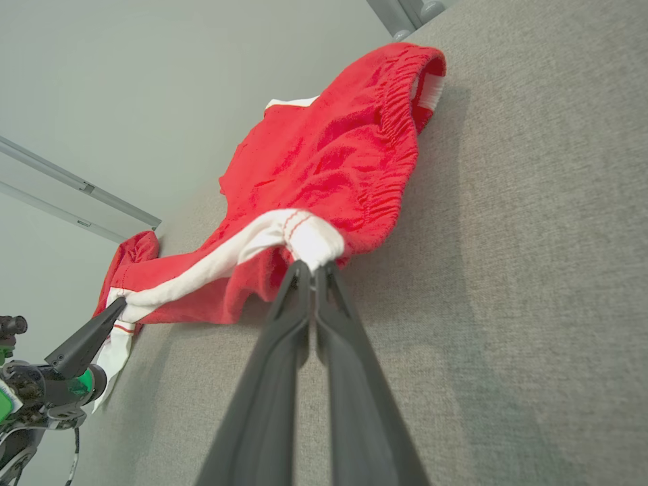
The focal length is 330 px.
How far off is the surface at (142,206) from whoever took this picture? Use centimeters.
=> 105.4 cm
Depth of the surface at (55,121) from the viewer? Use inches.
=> 30.3 in
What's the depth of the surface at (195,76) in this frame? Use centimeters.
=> 65.6 cm
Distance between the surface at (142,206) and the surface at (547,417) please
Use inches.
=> 46.0 in
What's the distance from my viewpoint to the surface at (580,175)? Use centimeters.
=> 13.4 cm
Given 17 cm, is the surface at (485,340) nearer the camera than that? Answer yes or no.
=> Yes
